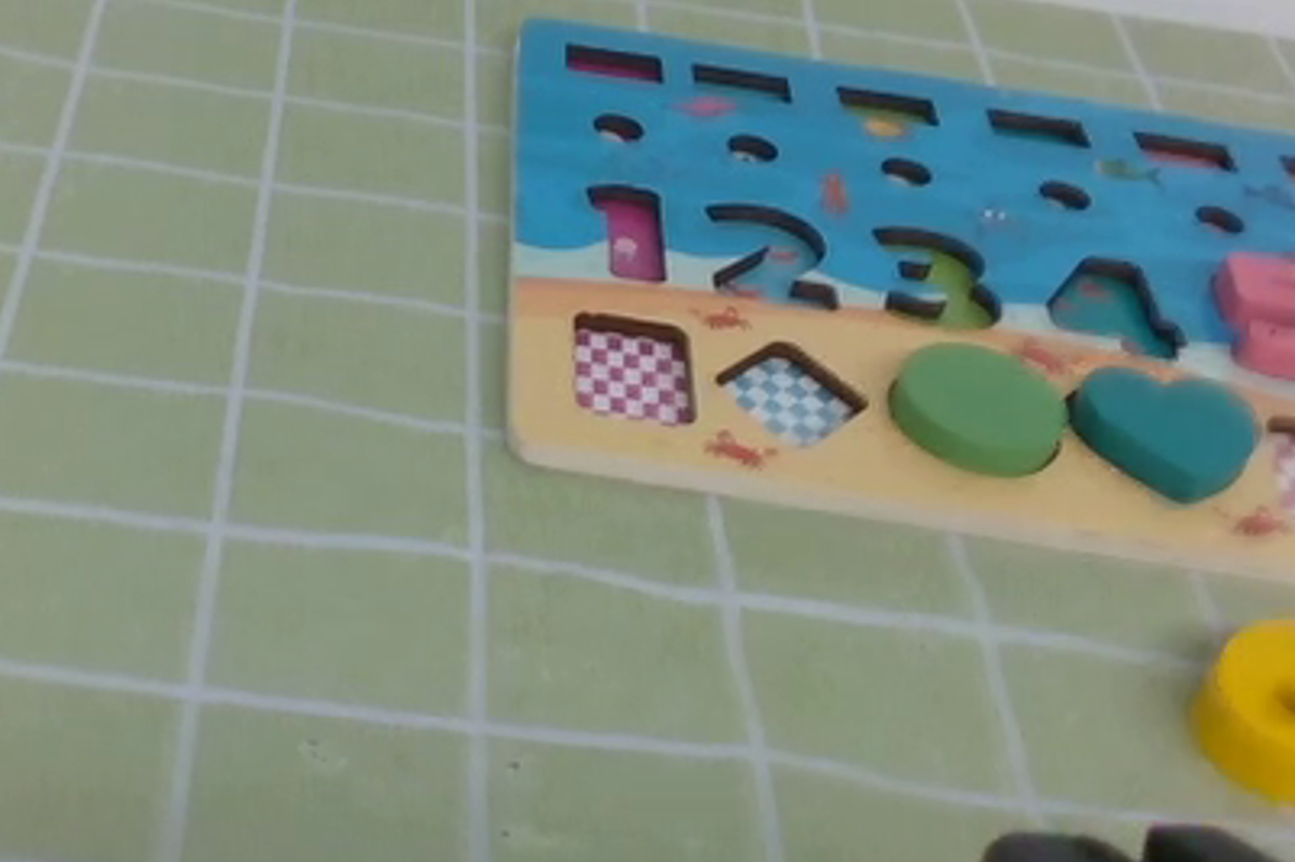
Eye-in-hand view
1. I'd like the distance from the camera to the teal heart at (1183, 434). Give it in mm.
399 mm
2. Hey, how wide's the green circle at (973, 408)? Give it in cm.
3.4 cm
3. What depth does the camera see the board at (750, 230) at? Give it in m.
0.448 m
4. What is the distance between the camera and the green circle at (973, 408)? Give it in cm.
39.7 cm
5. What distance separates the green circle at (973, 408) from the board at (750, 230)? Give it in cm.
7.5 cm
